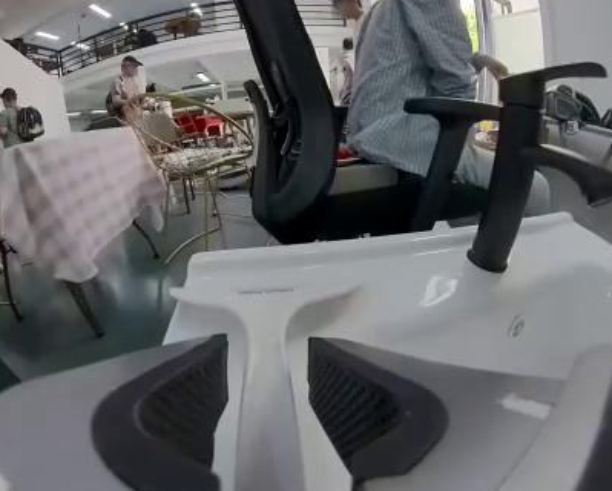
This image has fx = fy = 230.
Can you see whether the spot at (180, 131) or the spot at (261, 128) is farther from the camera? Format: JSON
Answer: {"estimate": "spot at (180, 131)"}
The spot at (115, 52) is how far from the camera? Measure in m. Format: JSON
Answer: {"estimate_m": 3.47}
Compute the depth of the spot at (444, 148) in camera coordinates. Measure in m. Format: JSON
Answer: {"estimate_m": 0.40}
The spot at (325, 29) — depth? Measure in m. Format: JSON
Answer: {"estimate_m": 4.22}
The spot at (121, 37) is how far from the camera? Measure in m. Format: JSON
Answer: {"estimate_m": 3.34}
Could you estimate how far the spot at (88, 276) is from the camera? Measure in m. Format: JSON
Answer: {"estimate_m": 0.50}
